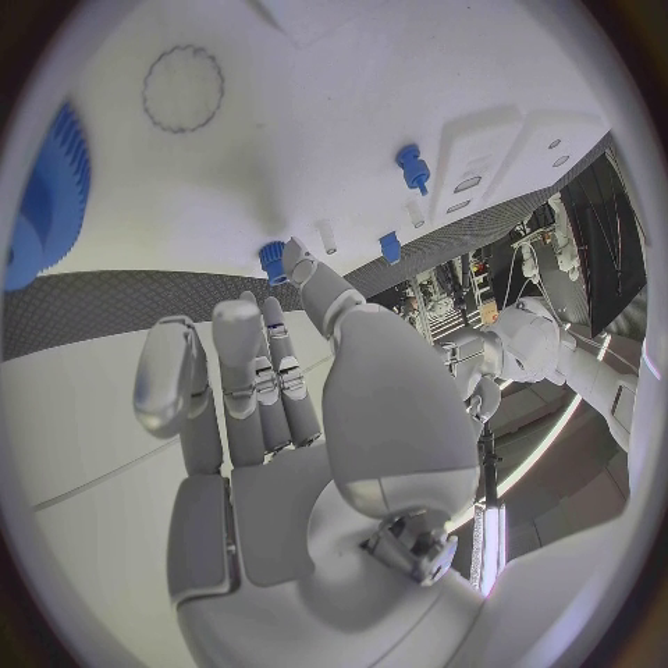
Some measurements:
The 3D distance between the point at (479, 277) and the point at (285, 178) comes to 4.201 metres.
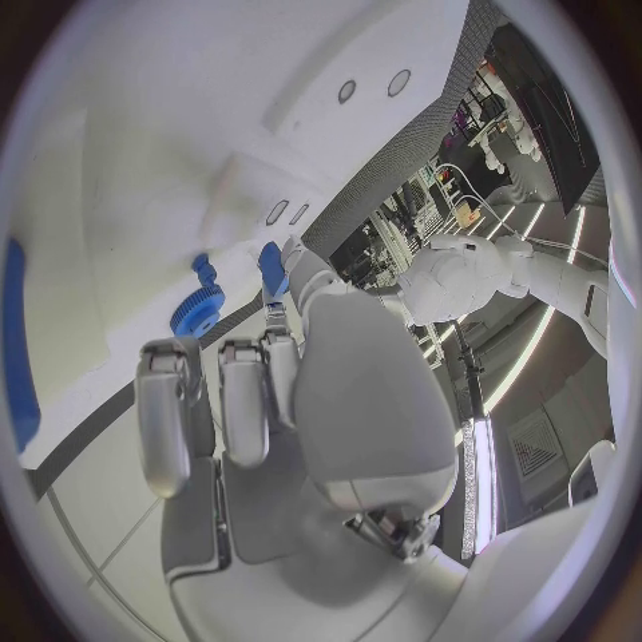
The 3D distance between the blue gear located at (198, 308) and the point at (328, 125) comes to 0.164 metres.
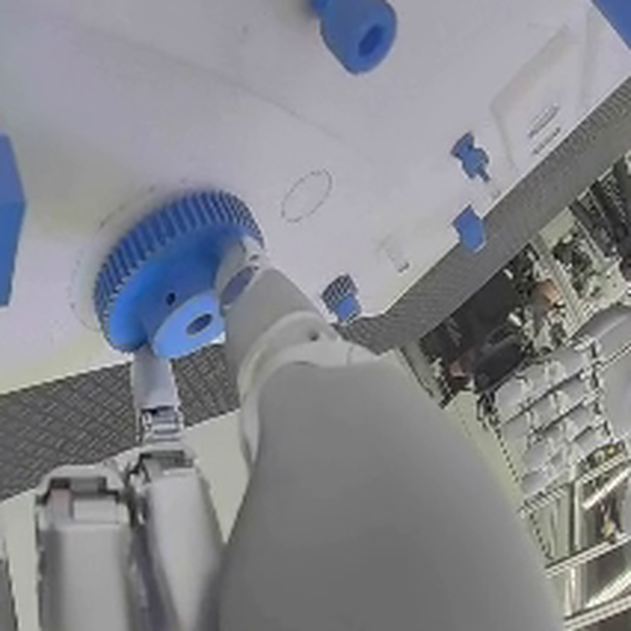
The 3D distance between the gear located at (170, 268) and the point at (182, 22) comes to 0.057 metres.
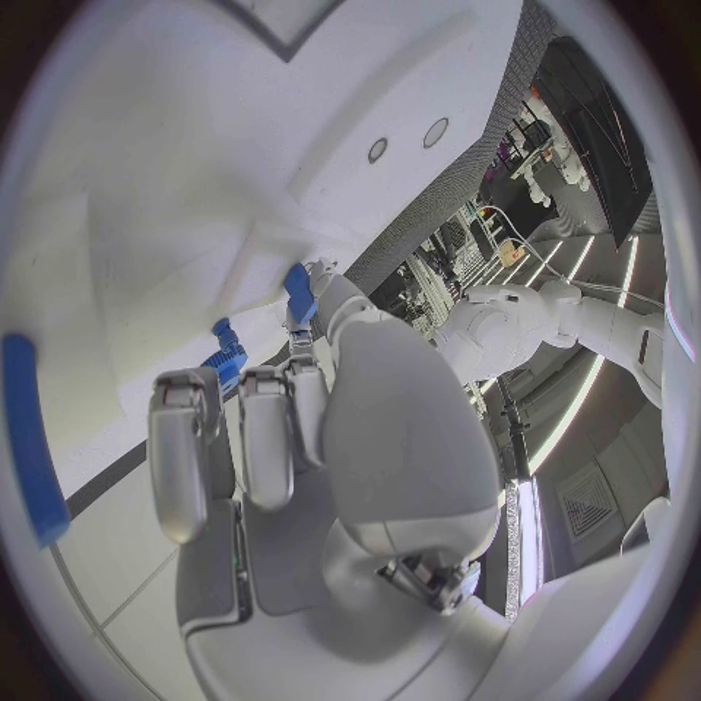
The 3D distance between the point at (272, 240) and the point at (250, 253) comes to 0.014 metres.
